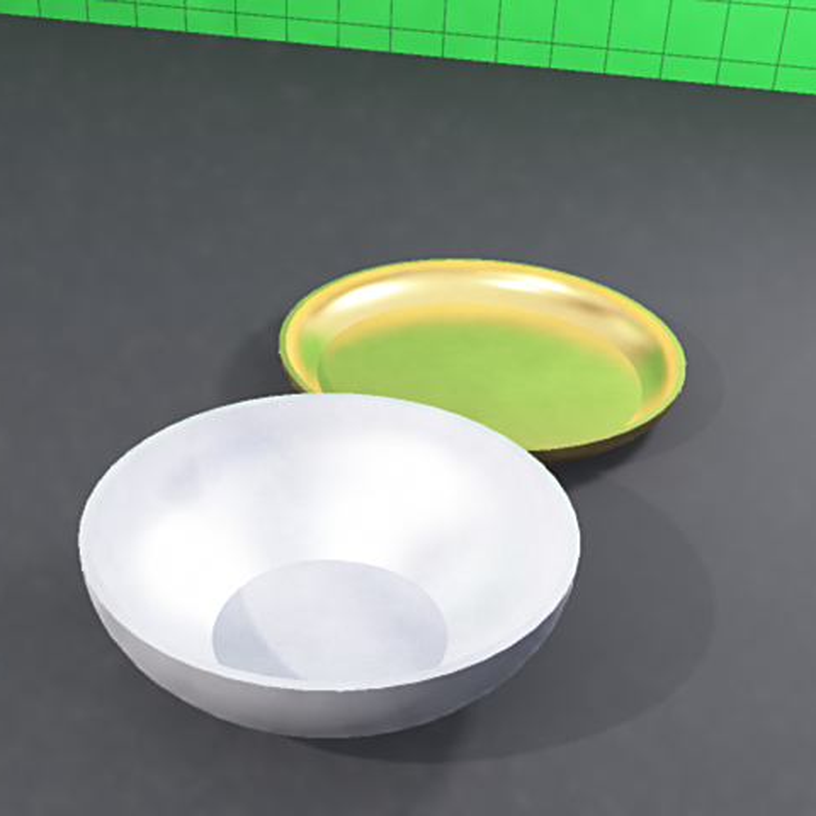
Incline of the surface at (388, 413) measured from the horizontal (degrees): 85
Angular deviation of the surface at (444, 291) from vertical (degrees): 57
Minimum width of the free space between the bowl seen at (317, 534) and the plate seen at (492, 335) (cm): 2.9
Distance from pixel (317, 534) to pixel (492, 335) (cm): 20.3
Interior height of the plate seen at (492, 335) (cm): 1.8
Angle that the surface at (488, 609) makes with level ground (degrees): 38
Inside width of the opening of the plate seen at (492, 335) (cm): 19.2
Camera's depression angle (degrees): 31
